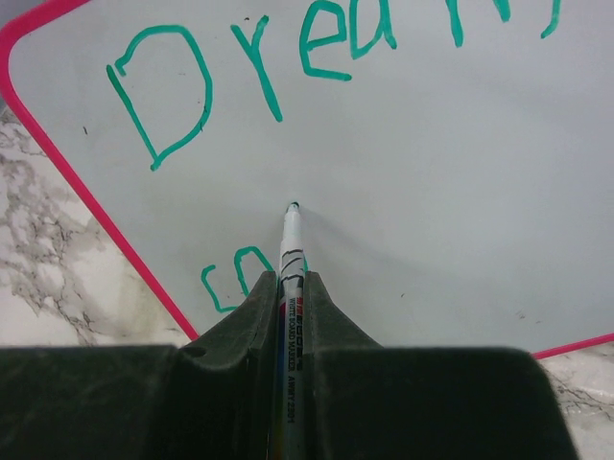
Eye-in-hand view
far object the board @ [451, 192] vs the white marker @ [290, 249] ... The board.
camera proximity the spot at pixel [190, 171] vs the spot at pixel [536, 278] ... The spot at pixel [190, 171].
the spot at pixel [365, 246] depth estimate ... 19.9 centimetres.
